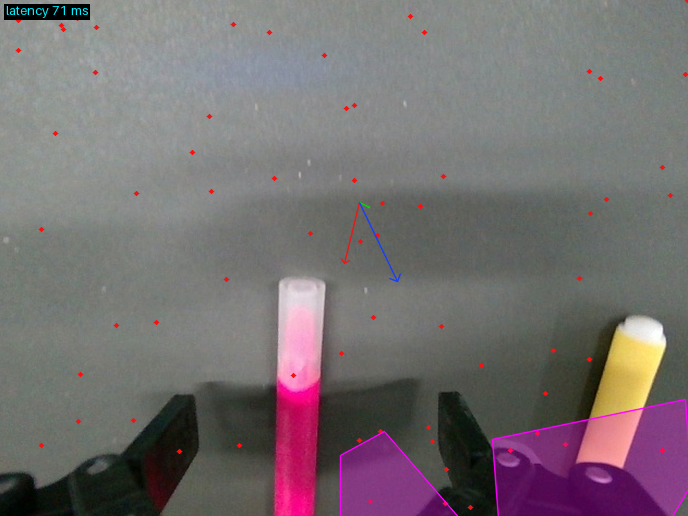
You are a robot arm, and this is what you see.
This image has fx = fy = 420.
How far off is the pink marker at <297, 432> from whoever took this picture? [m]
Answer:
0.157
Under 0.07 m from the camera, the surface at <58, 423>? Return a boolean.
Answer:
False
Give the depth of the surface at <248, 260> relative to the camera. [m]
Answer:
0.145
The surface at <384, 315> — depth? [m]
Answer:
0.154
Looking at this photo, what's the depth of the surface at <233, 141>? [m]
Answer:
0.133
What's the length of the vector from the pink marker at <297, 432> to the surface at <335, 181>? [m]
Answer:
0.093
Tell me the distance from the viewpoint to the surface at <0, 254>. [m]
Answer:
0.139
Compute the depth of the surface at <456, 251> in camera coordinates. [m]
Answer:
0.149
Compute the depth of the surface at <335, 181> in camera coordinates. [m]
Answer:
0.139
